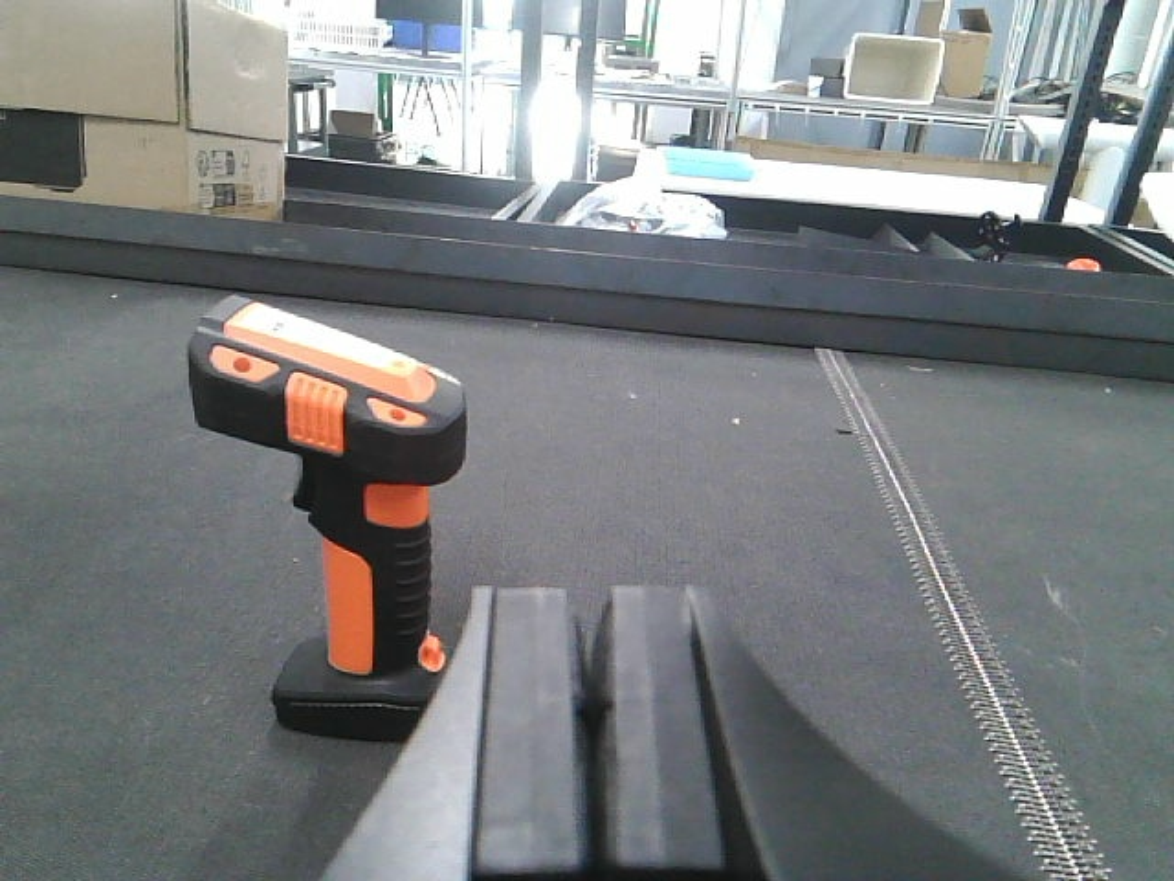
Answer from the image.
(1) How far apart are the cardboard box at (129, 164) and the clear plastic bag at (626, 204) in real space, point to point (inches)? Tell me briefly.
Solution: Best guess: 35.9 in.
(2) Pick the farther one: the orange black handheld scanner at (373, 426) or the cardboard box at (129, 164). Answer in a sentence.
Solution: My answer is the cardboard box.
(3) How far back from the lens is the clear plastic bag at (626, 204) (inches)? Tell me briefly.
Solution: Close to 66.1 in.
